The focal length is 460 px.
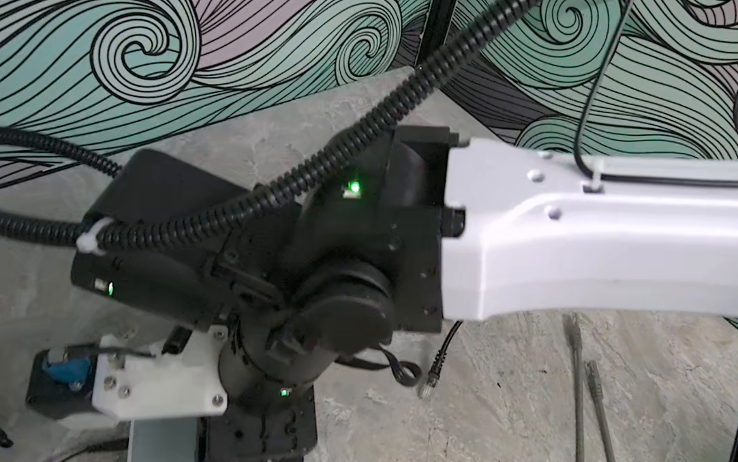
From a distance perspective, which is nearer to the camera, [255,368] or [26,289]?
[255,368]

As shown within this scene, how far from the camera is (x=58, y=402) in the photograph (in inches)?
10.94

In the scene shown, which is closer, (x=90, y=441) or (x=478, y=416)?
(x=90, y=441)

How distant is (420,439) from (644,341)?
1.080 feet

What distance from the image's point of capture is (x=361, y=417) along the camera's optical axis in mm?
417

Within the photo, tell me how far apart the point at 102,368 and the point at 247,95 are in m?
0.472

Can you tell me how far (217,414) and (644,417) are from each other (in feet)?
1.438

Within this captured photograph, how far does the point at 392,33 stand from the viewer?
0.804 m

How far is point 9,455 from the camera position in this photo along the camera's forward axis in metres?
0.368

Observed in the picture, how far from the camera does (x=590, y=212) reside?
0.159 metres

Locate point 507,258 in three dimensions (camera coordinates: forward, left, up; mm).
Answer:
(163, -51, -10)

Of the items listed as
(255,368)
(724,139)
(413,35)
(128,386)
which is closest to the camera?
(255,368)

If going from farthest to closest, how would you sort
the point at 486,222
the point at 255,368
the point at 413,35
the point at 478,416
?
the point at 413,35, the point at 478,416, the point at 255,368, the point at 486,222

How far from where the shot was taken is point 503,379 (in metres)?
0.463

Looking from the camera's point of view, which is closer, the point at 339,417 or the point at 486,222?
the point at 486,222

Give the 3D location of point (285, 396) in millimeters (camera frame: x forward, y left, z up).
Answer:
(273, 45, -89)

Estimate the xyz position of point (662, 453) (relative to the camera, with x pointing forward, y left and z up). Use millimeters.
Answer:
(433, -314, -224)

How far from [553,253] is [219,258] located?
0.140 m

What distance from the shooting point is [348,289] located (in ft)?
0.570

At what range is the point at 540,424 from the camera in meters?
0.435

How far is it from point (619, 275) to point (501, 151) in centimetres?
6.9

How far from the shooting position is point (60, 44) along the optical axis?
1.683ft

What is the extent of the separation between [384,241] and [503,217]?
44 millimetres
